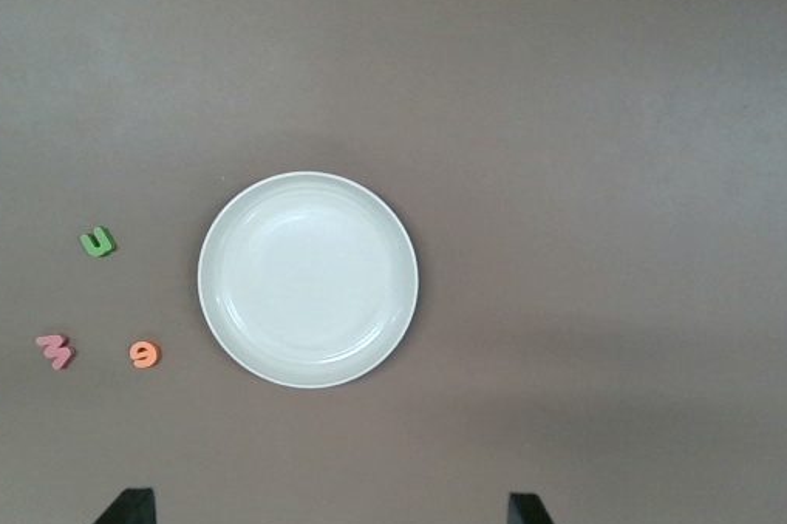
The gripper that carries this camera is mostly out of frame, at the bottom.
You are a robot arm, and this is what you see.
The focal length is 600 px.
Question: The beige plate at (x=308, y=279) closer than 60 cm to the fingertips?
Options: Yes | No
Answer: Yes

